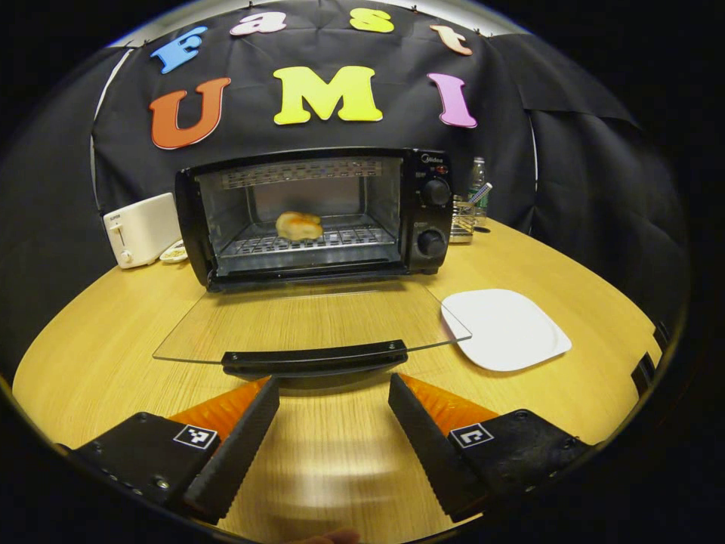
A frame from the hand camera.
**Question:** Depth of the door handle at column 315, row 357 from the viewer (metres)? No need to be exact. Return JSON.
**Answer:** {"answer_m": 0.15}

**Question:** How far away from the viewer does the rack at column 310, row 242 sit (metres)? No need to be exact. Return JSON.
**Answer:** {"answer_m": 0.31}

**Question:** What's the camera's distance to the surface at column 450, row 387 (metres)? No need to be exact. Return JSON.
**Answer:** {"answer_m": 0.16}

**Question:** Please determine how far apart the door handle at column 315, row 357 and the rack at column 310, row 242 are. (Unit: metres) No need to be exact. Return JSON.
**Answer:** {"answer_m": 0.20}

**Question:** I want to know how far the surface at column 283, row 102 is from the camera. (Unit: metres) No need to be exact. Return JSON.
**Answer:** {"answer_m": 0.50}

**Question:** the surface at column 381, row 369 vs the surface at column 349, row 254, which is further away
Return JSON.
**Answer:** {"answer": "surface at column 349, row 254"}

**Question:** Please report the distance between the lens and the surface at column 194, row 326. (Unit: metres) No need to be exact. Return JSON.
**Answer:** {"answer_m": 0.21}

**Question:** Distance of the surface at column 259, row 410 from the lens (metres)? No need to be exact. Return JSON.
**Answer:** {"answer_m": 0.10}

